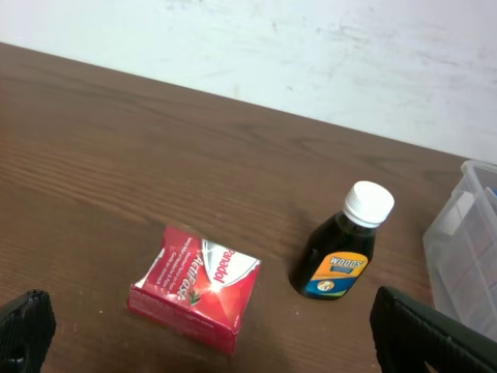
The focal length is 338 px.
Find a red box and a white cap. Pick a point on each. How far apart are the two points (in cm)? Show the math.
Red box: pixel (197, 285), depth: about 24.7 cm
White cap: pixel (369, 204), depth: about 23.3 cm
Gap in the image plane: about 13.4 cm
Depth gap = 24.7 - 23.3 = 1.4 cm
Distance = sqrt(gap in the image plane^2 + depth gap^2) = sqrt(13.4^2 + 1.4^2) = 13.5 cm
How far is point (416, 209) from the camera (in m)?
0.43
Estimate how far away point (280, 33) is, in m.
0.53
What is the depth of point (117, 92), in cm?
55.6
